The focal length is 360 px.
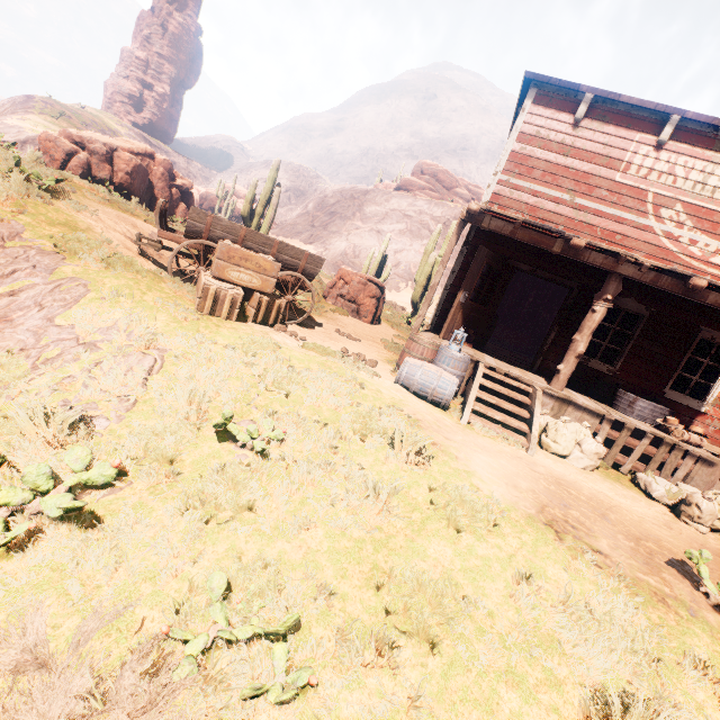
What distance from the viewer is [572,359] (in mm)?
7137

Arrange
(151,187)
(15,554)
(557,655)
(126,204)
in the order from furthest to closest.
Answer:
1. (151,187)
2. (126,204)
3. (557,655)
4. (15,554)

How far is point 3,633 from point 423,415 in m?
4.56

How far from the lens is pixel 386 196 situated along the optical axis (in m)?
45.4

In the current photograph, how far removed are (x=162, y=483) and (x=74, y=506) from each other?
29.6 inches

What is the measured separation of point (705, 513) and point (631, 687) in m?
4.37

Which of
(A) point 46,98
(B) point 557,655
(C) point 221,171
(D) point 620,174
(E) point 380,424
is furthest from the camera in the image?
(C) point 221,171

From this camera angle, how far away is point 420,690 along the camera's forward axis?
2.21 m

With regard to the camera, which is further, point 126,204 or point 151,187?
point 151,187

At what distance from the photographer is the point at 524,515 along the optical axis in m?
4.03

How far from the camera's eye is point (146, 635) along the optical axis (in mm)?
2297

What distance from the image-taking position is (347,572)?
9.57 feet

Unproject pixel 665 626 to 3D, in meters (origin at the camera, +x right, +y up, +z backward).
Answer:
(2.76, -2.40, -3.25)

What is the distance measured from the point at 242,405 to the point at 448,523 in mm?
2623

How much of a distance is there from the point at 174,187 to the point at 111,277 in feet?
36.1

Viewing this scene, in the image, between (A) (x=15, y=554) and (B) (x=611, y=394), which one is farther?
(B) (x=611, y=394)

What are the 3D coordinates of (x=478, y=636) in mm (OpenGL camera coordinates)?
(882, -2051, -2674)

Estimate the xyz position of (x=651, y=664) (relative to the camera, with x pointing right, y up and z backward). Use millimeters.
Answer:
(2300, -2397, -2836)

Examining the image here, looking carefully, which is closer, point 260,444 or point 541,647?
point 541,647

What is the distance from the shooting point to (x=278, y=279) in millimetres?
7730

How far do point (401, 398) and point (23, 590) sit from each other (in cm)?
452

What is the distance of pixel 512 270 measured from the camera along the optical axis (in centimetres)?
882

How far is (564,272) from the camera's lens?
8602mm
